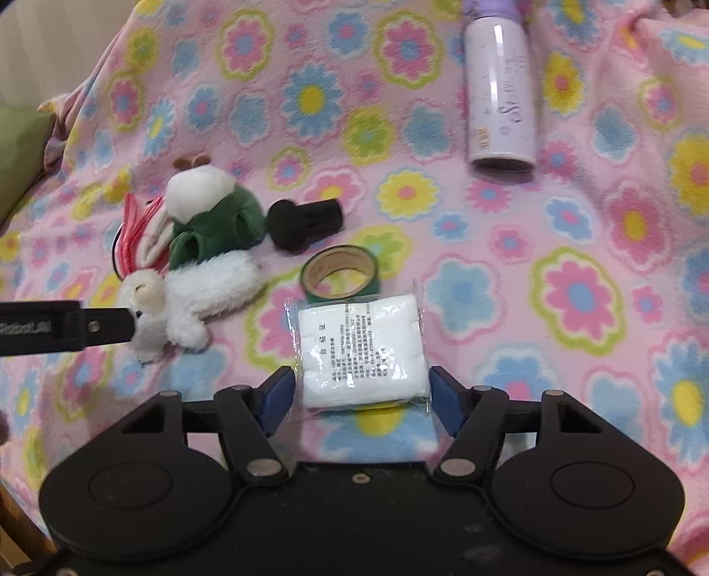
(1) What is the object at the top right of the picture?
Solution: A lilac and white bottle
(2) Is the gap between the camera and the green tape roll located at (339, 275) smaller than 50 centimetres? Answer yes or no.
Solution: yes
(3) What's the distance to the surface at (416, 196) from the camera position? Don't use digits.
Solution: twenty-six centimetres
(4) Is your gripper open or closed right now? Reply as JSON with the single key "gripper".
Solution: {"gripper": "open"}
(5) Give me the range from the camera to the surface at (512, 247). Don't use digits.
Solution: twenty-one centimetres
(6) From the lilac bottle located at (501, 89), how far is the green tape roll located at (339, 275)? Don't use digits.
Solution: twenty-one centimetres
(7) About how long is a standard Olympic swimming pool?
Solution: 50 metres
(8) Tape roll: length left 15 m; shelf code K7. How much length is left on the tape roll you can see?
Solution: 15 m
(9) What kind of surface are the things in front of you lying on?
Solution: A pink flowery blanket
